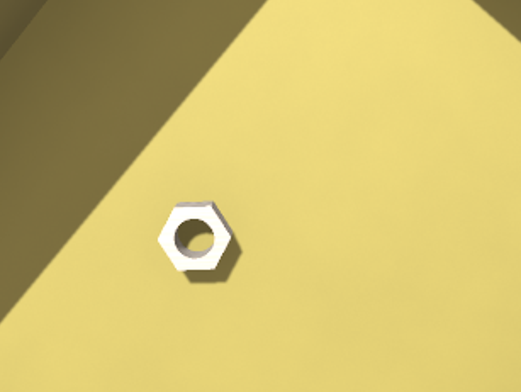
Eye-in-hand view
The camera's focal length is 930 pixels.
Tell me the distance from the viewpoint to the spot at <88, 355>. Answer in inches.
Answer: Its depth is about 11.7 inches.
Along the viewing direction, how far away is the bin at <377, 155> in inches?
Answer: Maybe 11.2 inches.
Camera-to-nut at <187, 255> range in inches?
Answer: About 11.1 inches from the camera.
Depth estimate for the spot at <343, 21>, please. Answer in inches.
Answer: That's 11.0 inches.
5 inches — is the spot at <348, 155> closer than that to the camera?
Answer: No.
Estimate the camera's range to the spot at <106, 49>. Answer in inches.
Answer: It's roughly 11.1 inches from the lens.
